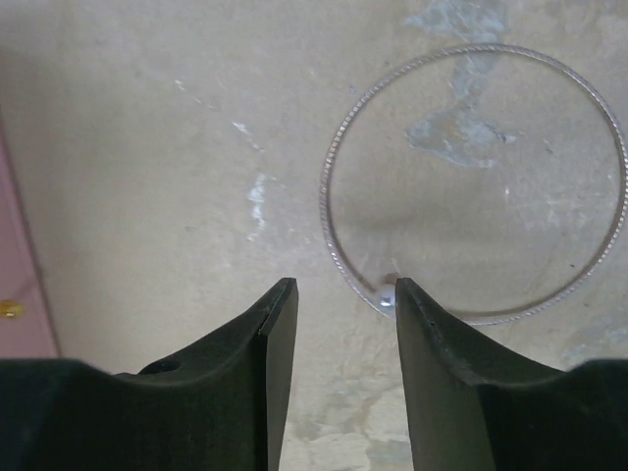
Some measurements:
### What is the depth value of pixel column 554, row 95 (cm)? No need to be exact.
14cm

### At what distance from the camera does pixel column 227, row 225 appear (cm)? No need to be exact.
19cm

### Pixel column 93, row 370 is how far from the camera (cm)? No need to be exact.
4cm

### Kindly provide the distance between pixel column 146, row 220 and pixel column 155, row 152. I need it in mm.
32mm

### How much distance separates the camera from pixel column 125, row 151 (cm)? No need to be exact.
18cm

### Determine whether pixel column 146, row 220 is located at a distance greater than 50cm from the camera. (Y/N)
N

